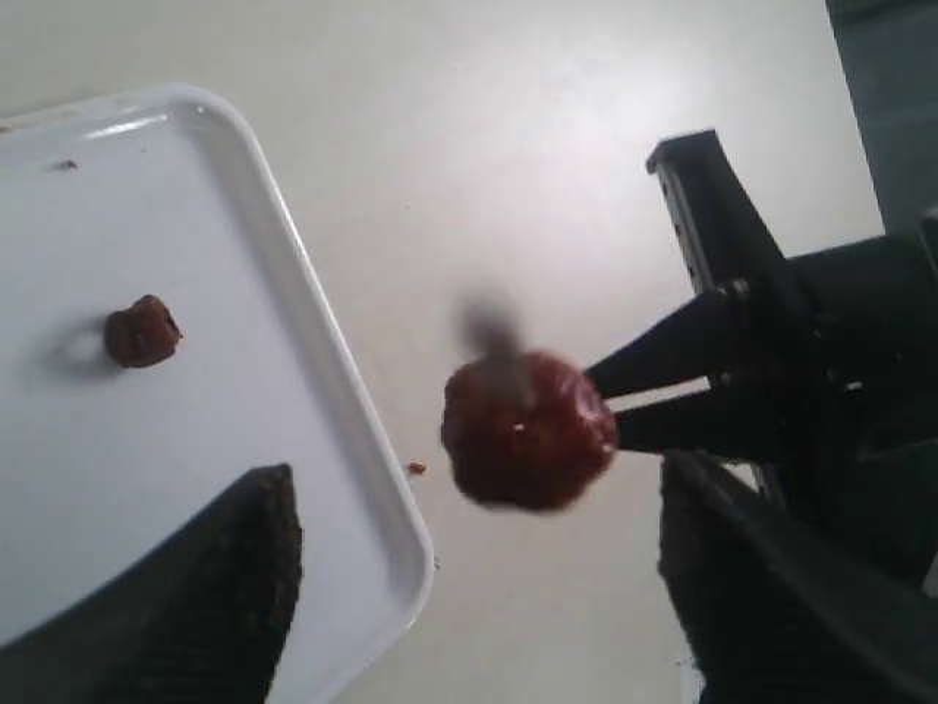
**Question:** Is the gripper going to be short of the white tray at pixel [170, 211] even after moving 300 mm in the direction it points? Write 1 for yes and 0 for no.
**Answer:** 0

**Question:** Sideways, where's the white tray compared to the fingertips? Roughly is fine.
**Answer:** Best guess: 119 mm to the left.

**Question:** Camera frame question: should the TCP go up or down to point at the white tray?
**Answer:** Up, in the camera frame.

